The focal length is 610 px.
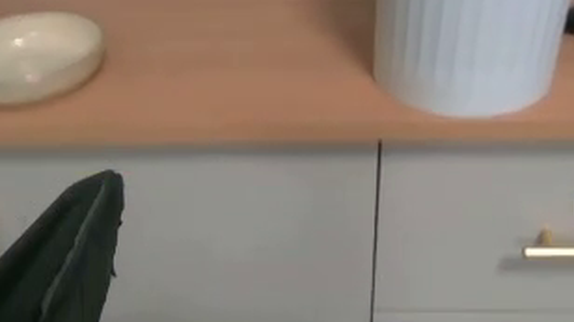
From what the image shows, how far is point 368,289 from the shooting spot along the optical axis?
0.543 metres

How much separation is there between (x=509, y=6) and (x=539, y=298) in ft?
0.969

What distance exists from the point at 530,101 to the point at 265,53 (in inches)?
8.51

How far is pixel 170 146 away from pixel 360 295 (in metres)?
0.224

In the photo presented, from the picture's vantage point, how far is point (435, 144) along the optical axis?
1.449 ft

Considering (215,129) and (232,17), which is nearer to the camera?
(215,129)

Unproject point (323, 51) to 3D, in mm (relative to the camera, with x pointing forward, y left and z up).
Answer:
(516, -31, 90)

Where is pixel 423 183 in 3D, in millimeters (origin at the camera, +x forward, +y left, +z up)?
(466, -106, -18)

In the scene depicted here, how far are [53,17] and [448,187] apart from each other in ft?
1.188

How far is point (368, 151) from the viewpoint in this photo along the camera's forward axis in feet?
1.470

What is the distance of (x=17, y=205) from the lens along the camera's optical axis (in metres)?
0.505

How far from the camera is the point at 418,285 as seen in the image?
537mm

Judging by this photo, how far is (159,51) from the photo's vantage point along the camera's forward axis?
53.3 centimetres

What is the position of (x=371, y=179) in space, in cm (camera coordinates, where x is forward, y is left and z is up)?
(46.5, -6.5, -1.5)

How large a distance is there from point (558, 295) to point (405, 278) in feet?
0.471

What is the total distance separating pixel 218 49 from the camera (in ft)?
1.741

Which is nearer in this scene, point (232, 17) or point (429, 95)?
point (429, 95)

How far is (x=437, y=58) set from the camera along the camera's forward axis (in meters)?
0.400

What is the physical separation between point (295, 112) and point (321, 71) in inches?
2.49

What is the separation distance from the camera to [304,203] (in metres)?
0.484
